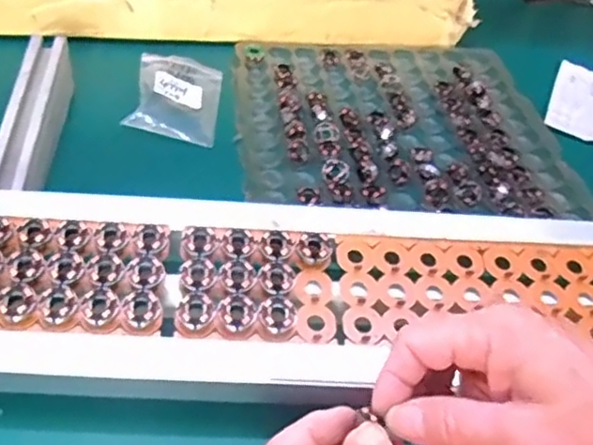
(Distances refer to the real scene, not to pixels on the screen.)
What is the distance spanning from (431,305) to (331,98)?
0.303 meters

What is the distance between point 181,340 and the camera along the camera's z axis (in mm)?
379

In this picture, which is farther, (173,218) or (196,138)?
(196,138)

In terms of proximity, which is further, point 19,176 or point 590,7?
point 590,7

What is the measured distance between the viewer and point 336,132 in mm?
613

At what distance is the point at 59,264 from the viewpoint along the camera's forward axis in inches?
15.12

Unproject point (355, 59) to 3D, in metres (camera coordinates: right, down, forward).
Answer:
(0.065, -0.183, 0.705)

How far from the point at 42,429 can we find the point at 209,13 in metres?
0.470

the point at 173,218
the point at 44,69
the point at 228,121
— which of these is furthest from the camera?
the point at 228,121

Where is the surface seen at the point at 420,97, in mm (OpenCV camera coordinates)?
(132, -134, 680)

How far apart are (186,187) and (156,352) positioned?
0.215 metres

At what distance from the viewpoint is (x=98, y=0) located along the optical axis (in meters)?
0.652

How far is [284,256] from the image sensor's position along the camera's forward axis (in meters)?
0.414

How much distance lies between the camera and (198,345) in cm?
37.9

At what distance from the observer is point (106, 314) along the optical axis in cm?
37.1

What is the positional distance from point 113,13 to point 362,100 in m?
0.289

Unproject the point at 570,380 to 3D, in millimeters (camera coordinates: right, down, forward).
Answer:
(112, 65, 273)

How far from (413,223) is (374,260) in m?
0.044

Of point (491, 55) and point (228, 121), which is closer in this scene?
point (228, 121)

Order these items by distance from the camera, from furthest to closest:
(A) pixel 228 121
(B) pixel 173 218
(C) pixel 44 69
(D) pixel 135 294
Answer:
1. (A) pixel 228 121
2. (C) pixel 44 69
3. (B) pixel 173 218
4. (D) pixel 135 294

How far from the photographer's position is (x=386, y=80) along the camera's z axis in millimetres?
690

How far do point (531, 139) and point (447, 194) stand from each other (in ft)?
0.472

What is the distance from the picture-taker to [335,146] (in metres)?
0.598
